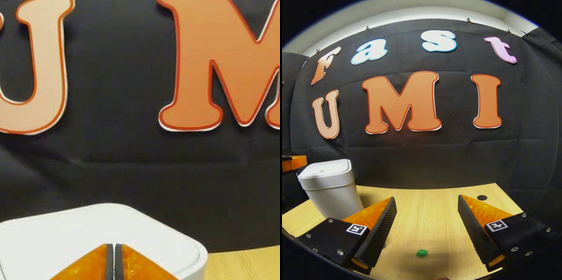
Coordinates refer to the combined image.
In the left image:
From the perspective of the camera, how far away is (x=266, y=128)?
48.6cm

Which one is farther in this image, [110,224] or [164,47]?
[164,47]

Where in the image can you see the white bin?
(93, 240)

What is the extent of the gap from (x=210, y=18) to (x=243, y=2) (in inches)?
3.45

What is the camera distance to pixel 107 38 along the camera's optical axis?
17.51 inches

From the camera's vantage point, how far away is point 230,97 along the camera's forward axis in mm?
466

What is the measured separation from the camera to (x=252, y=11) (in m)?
0.417

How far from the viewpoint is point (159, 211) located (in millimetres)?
570

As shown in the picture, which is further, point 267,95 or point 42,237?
point 267,95

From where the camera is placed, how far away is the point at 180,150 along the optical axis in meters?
0.507

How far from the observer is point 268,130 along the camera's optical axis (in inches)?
19.22

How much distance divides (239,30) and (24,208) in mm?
672

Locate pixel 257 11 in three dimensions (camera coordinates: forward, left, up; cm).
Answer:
(41.6, -24.1, 28.1)

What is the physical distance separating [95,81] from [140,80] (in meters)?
0.087

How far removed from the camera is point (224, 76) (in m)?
0.455

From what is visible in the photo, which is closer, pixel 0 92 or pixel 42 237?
pixel 42 237

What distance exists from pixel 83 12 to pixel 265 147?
48.1cm

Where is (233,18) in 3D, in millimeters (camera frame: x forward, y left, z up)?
(421, -186, 259)
